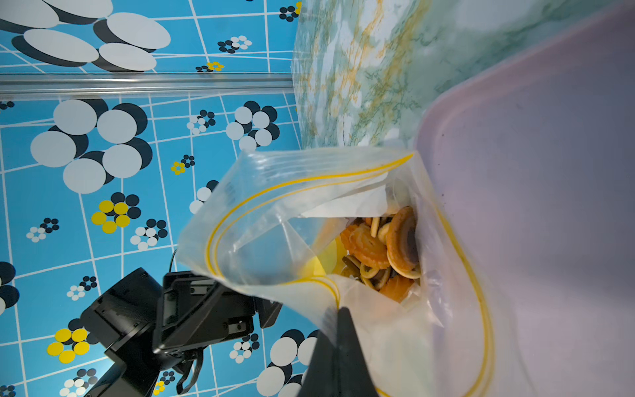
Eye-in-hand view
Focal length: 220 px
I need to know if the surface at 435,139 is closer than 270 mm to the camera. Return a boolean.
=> True
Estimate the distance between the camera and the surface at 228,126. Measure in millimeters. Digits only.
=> 611
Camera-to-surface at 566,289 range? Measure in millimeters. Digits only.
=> 90
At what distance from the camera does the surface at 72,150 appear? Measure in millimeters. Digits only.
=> 514
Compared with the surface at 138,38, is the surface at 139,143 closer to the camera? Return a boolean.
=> False
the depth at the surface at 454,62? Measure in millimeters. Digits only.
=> 126
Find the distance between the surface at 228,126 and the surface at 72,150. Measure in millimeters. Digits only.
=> 343
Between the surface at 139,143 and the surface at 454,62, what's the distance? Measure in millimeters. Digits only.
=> 695
